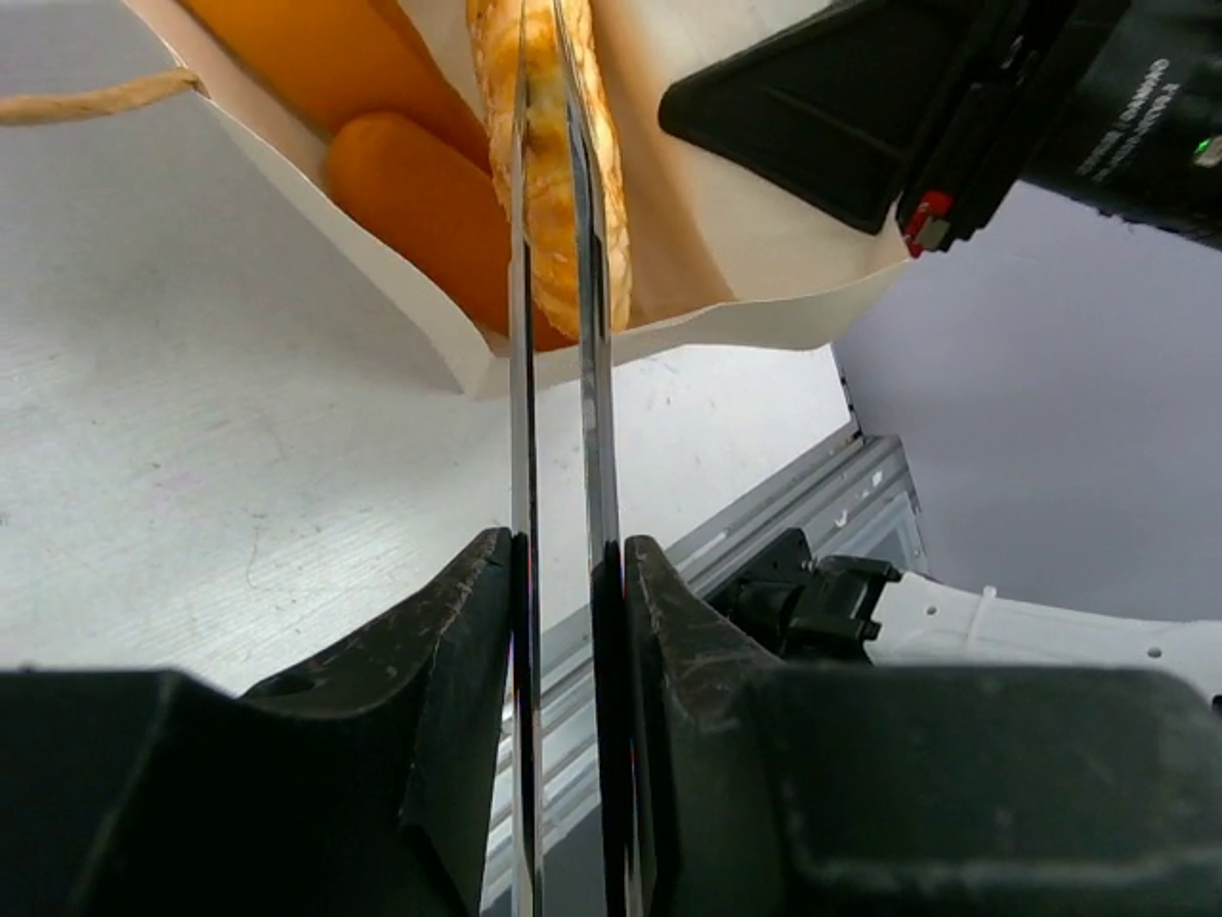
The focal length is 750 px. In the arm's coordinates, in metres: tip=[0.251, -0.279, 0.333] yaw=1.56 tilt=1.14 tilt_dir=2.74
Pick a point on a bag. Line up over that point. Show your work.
Bag: pixel (739, 266)
Going straight down, the gripper lands at: (205, 548)
Error right in the picture ≈ 0.096 m
Error up in the picture ≈ 0.092 m
Picture right, in the arm's axes = (cos(yaw), sin(yaw)) = (cos(1.56), sin(1.56)) = (0.011, 1.000)
Picture up, in the arm's axes = (-sin(yaw), cos(yaw)) = (-1.000, 0.011)
Move = error right * picture right + error up * picture up = 0.096 * (0.011, 1.000) + 0.092 * (-1.000, 0.011) = (-0.091, 0.097) m
Target = tip + move = (0.251, -0.279) + (-0.091, 0.097) = (0.160, -0.182) m
Distance to move = sqrt((-0.091)^2 + 0.097^2) = 0.133 m
Lined up to begin with (within 0.02 m)? 0.133 >= 0.02, so no
